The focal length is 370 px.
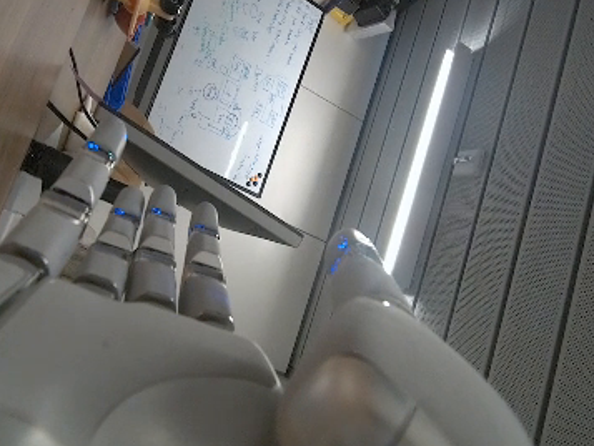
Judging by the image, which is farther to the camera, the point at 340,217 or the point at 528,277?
the point at 340,217

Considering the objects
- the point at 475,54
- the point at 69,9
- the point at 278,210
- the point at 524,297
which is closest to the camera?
the point at 69,9

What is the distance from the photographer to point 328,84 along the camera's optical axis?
258.7 cm

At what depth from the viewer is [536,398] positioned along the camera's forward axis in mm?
1374

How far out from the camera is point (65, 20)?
0.39 m

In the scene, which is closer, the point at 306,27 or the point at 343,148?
the point at 306,27

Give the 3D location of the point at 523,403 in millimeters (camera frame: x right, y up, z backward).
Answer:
(721, -548, -1396)

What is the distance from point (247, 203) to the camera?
57.2cm

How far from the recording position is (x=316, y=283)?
254.0cm

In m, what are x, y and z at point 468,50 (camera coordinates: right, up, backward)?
(0.861, 0.832, -2.109)

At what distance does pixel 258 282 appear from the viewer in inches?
94.59

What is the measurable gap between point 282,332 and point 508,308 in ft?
4.44

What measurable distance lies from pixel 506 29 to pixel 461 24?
1.065 feet

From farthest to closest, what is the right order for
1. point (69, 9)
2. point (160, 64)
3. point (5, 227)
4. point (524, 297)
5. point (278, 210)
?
point (278, 210) > point (160, 64) > point (524, 297) > point (5, 227) > point (69, 9)

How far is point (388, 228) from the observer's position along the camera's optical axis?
2.17 meters

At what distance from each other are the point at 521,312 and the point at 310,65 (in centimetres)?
177.2

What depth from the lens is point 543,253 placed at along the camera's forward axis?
4.925 feet

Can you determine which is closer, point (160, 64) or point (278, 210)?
point (160, 64)

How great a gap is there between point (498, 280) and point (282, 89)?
1.41 m

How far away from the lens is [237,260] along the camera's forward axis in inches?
91.67

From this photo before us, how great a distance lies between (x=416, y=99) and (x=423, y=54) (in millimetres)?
302

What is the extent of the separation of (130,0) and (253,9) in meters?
1.73

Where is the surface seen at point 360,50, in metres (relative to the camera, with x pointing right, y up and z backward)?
(0.417, 1.121, -2.697)
